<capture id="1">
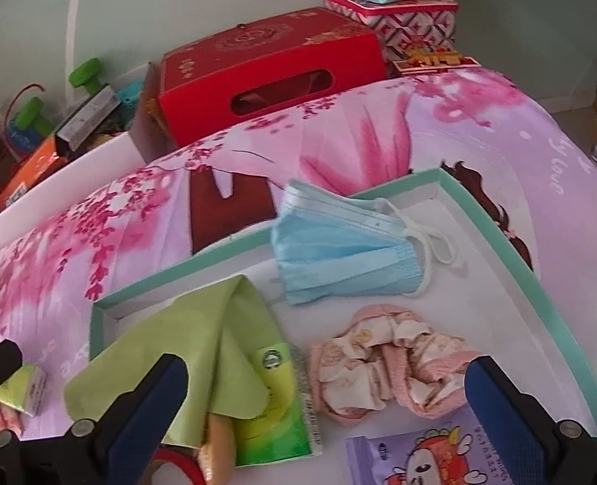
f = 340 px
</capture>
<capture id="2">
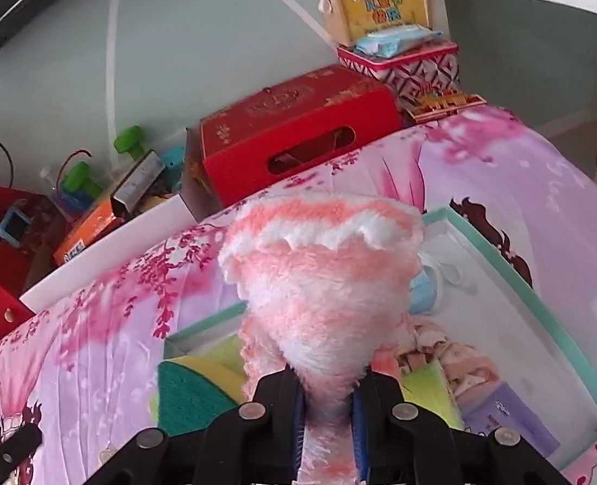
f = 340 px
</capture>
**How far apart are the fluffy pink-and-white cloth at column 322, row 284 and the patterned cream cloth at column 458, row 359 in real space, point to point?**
0.145 m.

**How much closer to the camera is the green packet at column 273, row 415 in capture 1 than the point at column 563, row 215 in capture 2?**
0.103 m.

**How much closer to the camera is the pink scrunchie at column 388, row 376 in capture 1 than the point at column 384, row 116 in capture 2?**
0.362 m.

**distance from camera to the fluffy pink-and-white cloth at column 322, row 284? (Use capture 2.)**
0.090 m.

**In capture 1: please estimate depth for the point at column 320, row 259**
0.202 m.

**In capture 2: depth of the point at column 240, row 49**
0.626 m.

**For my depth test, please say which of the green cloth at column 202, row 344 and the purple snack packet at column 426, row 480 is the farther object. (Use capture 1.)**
The green cloth.

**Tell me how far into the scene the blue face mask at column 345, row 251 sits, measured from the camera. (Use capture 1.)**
0.202 m.

